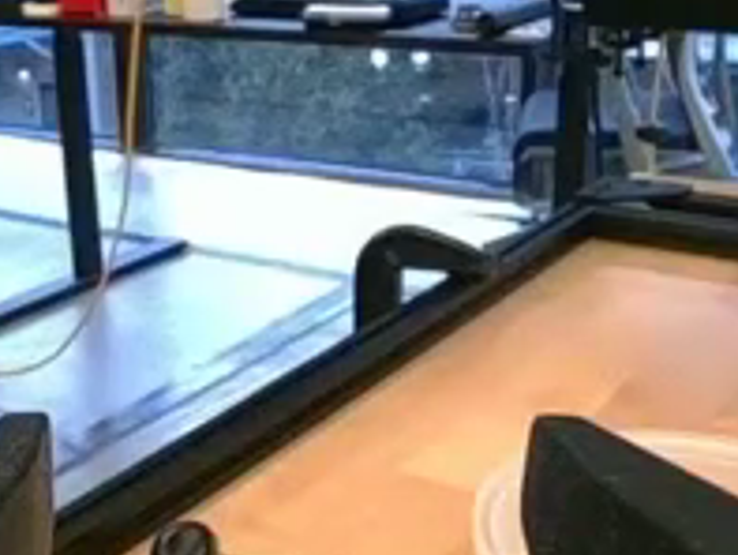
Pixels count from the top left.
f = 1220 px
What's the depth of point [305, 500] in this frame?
Around 19.6 inches

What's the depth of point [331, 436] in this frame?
Around 21.8 inches

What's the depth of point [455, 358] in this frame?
Around 25.3 inches

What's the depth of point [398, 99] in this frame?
Around 140.0 inches

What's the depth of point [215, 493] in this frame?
Around 19.7 inches

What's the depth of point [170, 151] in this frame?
Around 151.7 inches

